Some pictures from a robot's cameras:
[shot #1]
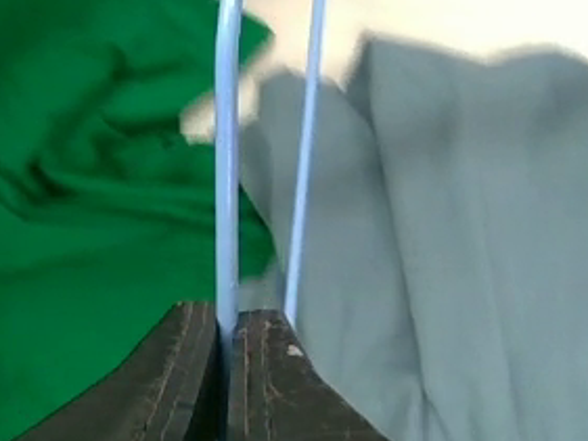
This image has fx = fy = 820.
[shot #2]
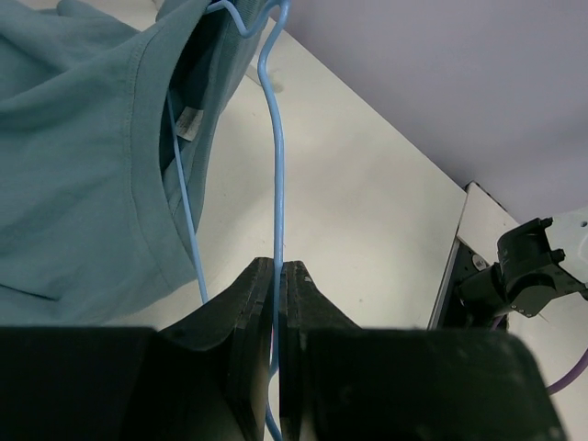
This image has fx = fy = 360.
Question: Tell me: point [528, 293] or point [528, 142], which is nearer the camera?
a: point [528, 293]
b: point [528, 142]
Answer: a

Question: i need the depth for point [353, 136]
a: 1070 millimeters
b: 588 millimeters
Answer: b

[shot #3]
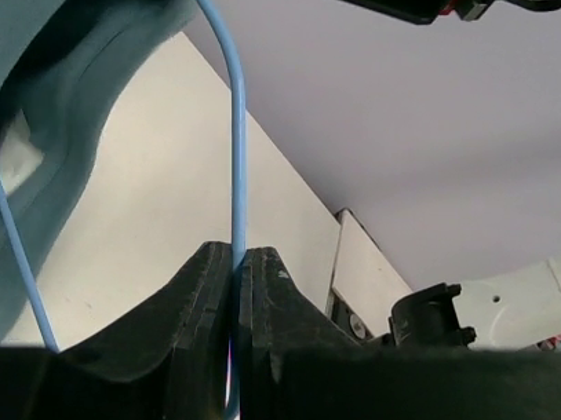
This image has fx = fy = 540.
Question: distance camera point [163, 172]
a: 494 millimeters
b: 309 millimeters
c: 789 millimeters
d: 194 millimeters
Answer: a

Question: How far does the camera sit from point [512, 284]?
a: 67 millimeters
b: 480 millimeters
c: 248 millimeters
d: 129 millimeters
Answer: b

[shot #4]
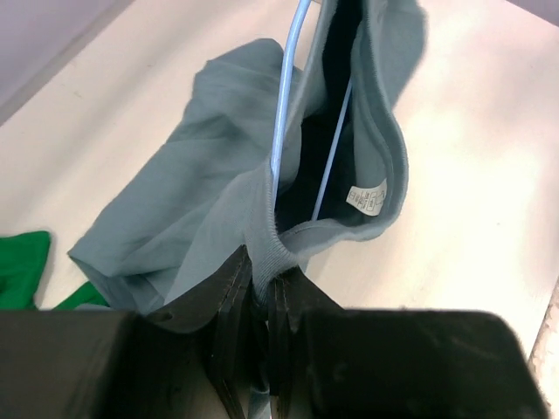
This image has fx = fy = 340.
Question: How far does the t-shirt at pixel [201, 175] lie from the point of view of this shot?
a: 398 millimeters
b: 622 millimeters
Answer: a

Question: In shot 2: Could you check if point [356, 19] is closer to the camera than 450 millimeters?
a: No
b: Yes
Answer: a

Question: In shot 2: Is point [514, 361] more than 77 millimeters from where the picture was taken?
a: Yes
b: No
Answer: b

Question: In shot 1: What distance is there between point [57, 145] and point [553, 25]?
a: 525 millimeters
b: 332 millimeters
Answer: b

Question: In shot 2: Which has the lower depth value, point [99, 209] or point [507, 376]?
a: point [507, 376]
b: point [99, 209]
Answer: a

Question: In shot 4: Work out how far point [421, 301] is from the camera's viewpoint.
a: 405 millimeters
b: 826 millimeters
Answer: a

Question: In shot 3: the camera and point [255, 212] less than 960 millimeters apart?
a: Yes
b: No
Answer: a

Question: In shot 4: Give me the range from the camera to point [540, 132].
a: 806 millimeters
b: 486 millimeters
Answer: b

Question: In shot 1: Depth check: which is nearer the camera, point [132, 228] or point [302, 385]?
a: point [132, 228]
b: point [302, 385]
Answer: b

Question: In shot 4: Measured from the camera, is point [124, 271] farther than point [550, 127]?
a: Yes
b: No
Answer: b

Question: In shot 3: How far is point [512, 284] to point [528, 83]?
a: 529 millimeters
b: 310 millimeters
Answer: b

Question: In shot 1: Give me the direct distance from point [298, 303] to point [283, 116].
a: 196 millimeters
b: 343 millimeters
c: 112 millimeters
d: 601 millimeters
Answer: c

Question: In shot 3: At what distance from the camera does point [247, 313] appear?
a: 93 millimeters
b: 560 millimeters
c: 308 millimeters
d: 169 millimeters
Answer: a

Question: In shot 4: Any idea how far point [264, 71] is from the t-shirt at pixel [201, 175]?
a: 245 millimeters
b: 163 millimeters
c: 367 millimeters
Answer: b

